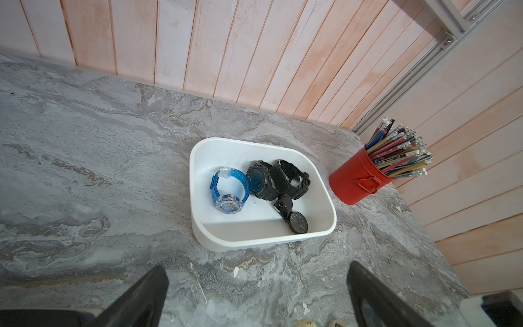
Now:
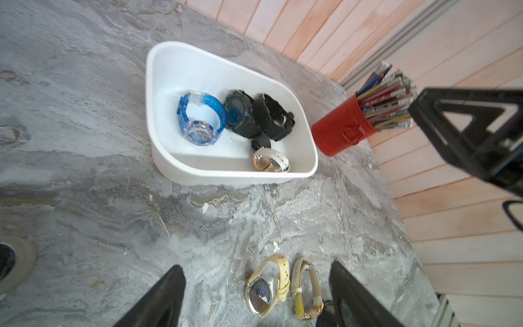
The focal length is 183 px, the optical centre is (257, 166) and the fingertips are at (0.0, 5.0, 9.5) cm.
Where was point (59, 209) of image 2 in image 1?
[126, 282]
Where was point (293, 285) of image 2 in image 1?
out of view
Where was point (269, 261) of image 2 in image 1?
[298, 326]
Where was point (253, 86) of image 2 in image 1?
[270, 156]
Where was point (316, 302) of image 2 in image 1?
out of view
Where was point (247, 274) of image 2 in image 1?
out of view
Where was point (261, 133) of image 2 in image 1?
[280, 195]
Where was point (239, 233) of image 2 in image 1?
[268, 295]
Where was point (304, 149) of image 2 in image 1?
[322, 205]
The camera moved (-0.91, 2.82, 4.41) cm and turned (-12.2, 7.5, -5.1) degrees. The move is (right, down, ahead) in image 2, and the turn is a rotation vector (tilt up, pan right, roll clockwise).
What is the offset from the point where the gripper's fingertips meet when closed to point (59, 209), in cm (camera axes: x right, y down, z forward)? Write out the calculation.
In image 1: (126, 282)
Lens distortion: small
Corrected for the turn = (126, 282) rotated by (12.2, -7.5, 5.1) degrees = (94, 230)
Shift in x = 94 - 59 = 35 px
Pixels from centre = 94 - 257 = -163 px
Depth = (focal length * move right - pixels from centre * move ahead) / shift = (183 * (-0.91) - (-163) * 4.41) / 35 = (-166.53 - (-718.83)) / 35 = 552.3 / 35 = 15.8 cm
Right of the camera ~ -17.1 cm
Down from the camera ~ 3.4 cm
From the fingertips = (right, down, depth) - fingertips = (-17.1, 3.4, 15.8) - (0.0, 5.0, 9.5) = (-17.1, -1.6, 6.3) cm
Between the fingers? no
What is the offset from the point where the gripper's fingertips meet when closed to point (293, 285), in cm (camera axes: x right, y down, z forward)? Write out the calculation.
In image 1: out of view, so can't triangulate
Depth ~ 25.2 cm
Right of the camera ~ 5.0 cm
Down from the camera ~ 15.3 cm
From the fingertips = (right, down, depth) - fingertips = (5.0, 15.3, 25.2) - (0.0, 5.0, 9.5) = (5.0, 10.3, 15.7) cm
Between the fingers? no
